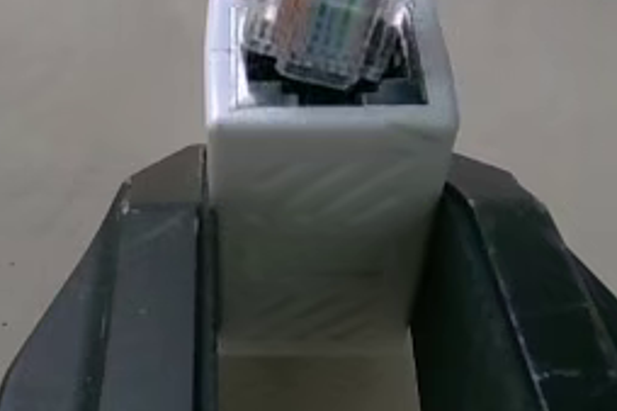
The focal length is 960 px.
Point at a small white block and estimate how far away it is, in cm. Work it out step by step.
Pixel: (321, 195)
Endpoints: (208, 173), (446, 170)
Size in the image = √((446 - 208)² + (173 - 170)²) = 238 px
Physical size ≈ 2.0 cm
Depth = focal length × physical size / size in the image = 960 × 2.0 / 238 = 8.1 cm
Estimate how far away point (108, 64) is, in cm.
12.0
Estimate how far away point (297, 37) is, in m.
0.079
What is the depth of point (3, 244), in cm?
10.7
